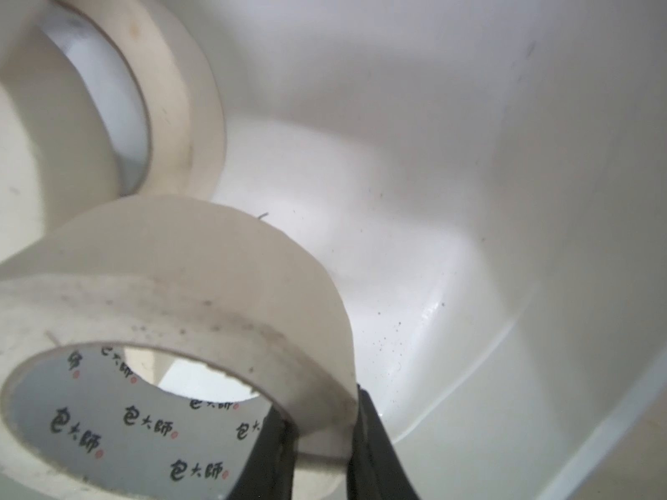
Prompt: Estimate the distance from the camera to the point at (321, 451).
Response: That's 7.6 centimetres.

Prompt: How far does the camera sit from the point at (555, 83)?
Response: 14.0 centimetres, roughly.

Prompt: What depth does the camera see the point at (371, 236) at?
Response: It's about 16.9 centimetres away.

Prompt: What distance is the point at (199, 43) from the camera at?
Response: Looks like 13.7 centimetres.

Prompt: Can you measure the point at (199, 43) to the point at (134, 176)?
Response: It's about 7.0 centimetres.

